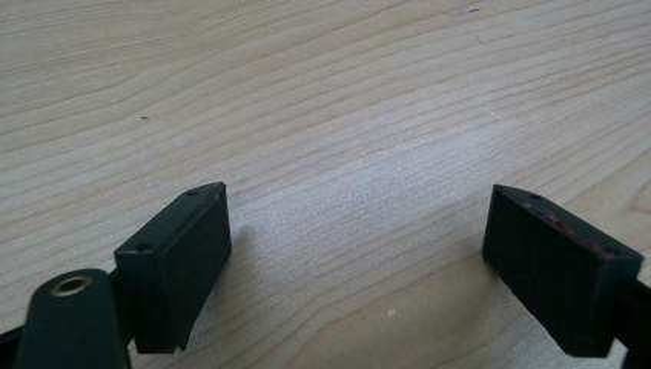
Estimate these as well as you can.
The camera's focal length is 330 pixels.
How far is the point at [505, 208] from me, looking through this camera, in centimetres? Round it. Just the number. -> 8
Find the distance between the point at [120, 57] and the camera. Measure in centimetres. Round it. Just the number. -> 14
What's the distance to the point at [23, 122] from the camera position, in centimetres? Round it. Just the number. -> 13
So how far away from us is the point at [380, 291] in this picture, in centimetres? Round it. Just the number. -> 10
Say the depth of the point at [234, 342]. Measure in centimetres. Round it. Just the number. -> 9
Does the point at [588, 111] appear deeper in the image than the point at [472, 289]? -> Yes.
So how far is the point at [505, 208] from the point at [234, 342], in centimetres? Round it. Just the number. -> 8
